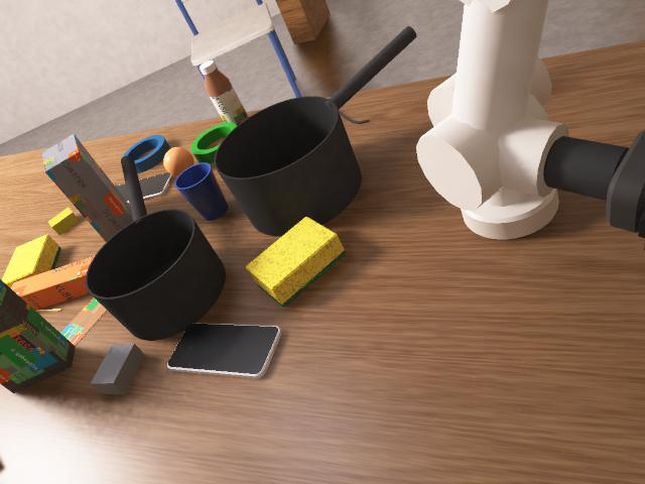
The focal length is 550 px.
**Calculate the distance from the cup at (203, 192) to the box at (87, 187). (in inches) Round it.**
A string stretched from the cup at (203, 192) to the box at (87, 187) would measure 8 inches.

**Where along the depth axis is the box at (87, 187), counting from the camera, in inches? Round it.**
The camera sees the box at (87, 187) at a depth of 36 inches.

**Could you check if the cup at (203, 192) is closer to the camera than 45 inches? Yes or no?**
Yes

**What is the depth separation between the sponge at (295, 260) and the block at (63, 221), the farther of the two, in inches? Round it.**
Behind the sponge at (295, 260), at a greater camera distance, sits the block at (63, 221), by 15 inches.

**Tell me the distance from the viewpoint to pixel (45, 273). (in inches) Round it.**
The estimated depth of pixel (45, 273) from the camera is 36 inches.

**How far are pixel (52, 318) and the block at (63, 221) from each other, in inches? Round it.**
The Euclidean distance from pixel (52, 318) to the block at (63, 221) measures 10 inches.

